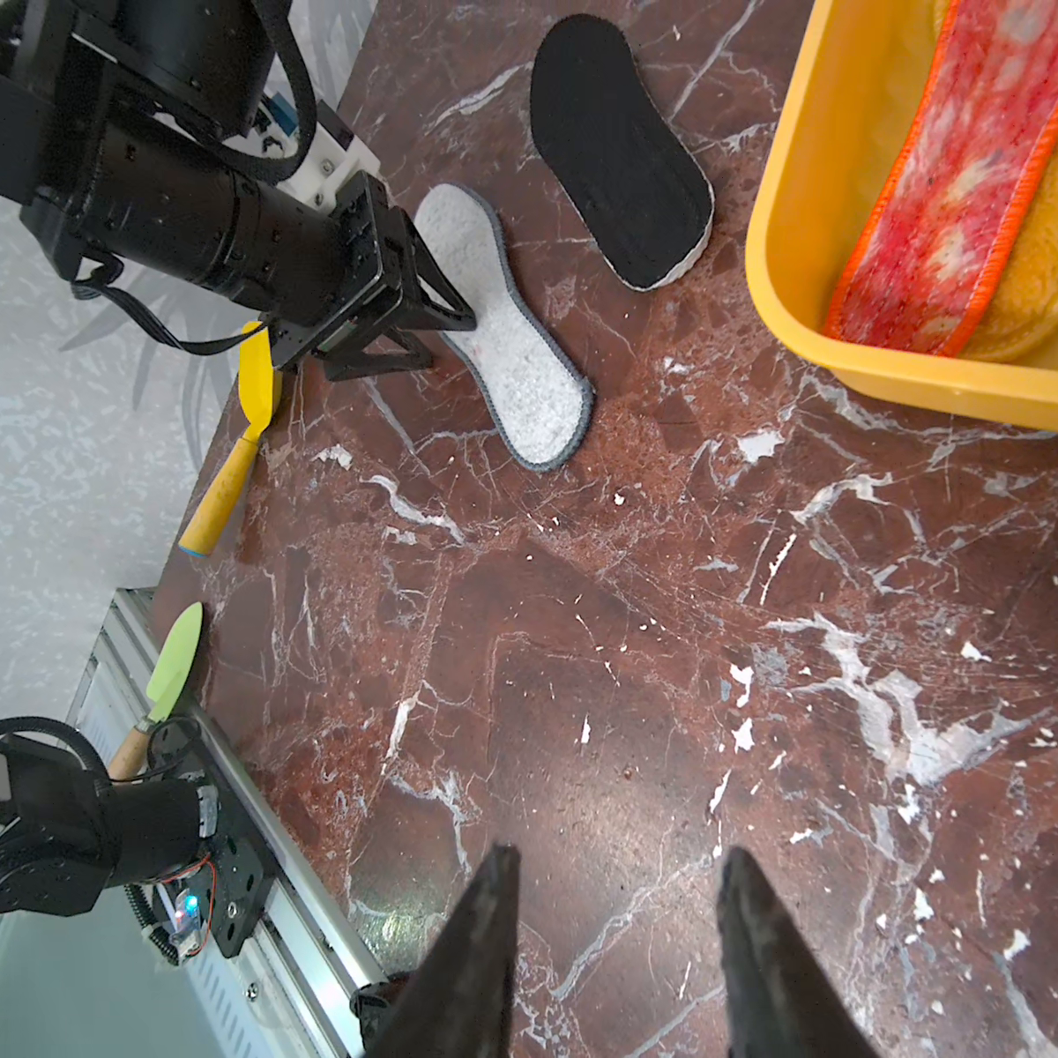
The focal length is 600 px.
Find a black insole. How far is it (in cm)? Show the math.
Location: (634, 182)
Opposite edges: (560, 181), (664, 121)
Size in pixels = √((664 - 560)² + (181 - 121)²) = 120 px
Physical size ≈ 7.0 cm
Distance = focal length · physical size / size in pixels = 600 · 7.0 / 120 = 35.0 cm
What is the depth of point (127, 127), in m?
0.236
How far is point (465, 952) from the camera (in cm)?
7.2
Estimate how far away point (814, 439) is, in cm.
26.7
